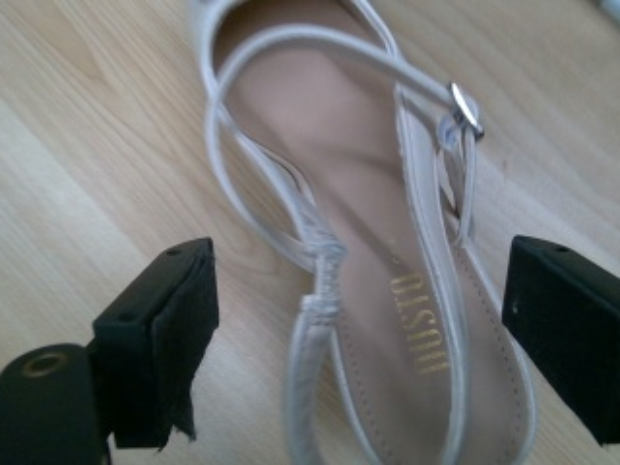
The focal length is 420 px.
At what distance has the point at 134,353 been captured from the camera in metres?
0.066

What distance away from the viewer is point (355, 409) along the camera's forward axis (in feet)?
0.546

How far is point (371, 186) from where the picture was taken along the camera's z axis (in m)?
0.175

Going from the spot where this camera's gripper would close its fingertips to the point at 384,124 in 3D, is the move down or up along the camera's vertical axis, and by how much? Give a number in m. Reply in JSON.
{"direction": "up", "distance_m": 0.052}

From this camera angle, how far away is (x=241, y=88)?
0.184 meters

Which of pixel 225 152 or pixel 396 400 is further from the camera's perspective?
pixel 225 152

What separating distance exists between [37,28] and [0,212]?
0.087 metres

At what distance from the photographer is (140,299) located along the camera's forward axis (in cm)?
7.3

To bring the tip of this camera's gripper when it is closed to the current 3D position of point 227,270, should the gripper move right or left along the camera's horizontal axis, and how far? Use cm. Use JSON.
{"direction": "left", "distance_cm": 4.8}

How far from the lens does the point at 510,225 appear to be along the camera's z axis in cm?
17.9

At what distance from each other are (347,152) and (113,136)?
105 mm

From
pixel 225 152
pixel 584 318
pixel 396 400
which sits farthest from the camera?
pixel 225 152

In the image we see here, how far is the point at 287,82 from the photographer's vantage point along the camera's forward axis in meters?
0.183

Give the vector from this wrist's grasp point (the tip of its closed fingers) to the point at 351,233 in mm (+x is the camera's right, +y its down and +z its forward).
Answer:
(4, -6, 62)

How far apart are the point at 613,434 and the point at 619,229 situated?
14.4 centimetres

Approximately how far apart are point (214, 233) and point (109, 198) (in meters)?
0.049

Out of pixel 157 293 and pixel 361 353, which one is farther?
pixel 361 353

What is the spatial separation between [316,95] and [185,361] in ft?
0.442

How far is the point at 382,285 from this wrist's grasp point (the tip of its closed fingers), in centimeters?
6.3

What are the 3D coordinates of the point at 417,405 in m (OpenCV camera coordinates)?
(0.043, 0.069, 0.165)

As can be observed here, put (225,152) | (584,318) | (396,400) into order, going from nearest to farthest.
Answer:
(584,318) < (396,400) < (225,152)

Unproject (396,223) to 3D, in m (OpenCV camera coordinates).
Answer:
(0.035, -0.004, 0.172)

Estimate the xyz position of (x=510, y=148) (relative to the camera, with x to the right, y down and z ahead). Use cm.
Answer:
(8.9, -3.7, 18.3)

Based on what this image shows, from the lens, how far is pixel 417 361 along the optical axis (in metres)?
0.166

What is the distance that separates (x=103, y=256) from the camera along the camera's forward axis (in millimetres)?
186

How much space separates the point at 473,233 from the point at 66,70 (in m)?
0.197
